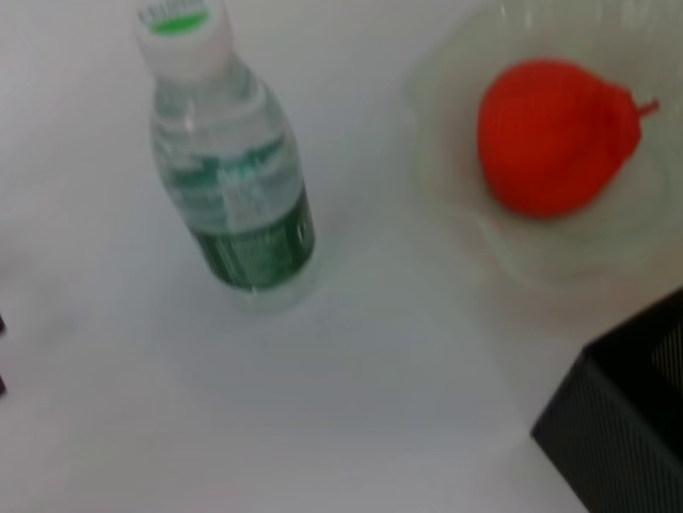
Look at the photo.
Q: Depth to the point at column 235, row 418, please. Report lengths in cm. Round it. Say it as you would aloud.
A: Thirty-two centimetres
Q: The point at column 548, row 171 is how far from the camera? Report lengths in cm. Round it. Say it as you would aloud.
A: Thirty-four centimetres
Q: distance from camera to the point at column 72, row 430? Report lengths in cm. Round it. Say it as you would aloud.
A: Thirty-two centimetres
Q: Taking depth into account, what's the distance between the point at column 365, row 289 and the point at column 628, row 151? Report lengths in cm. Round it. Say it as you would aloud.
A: Sixteen centimetres
